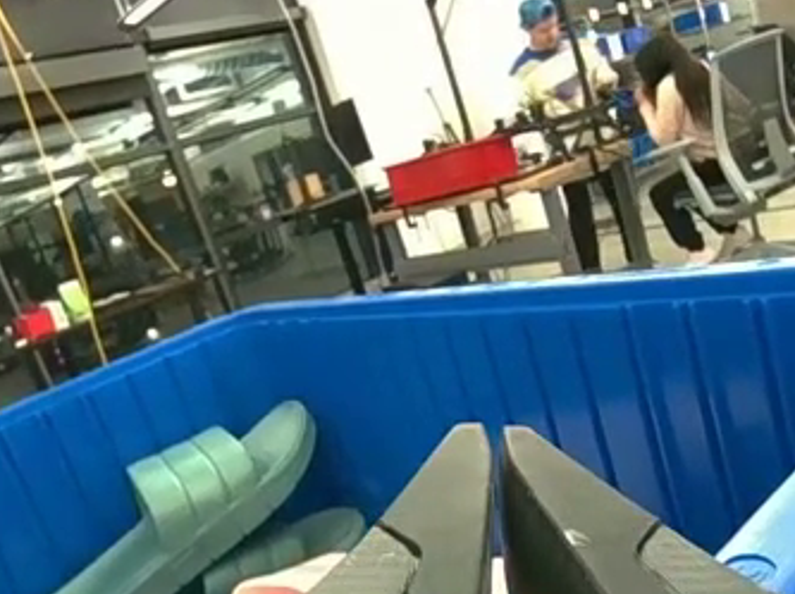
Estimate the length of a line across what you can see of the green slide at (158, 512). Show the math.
True span ~ 8.4 cm
Endpoints: (129, 475), (205, 570)
Span in the image = sqrt((205 - 129)**2 + (570 - 475)**2) = 122 px
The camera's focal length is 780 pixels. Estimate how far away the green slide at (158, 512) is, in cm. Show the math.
Distance = focal length * true span / span in the image = 780 * 8.4 / 122 = 53.7 cm
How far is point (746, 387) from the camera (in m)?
0.320
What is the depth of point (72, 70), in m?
4.769
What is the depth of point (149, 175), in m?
5.003
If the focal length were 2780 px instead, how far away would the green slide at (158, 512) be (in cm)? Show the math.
Distance = focal length * true span / span in the image = 2780 * 8.4 / 122 = 191.4 cm
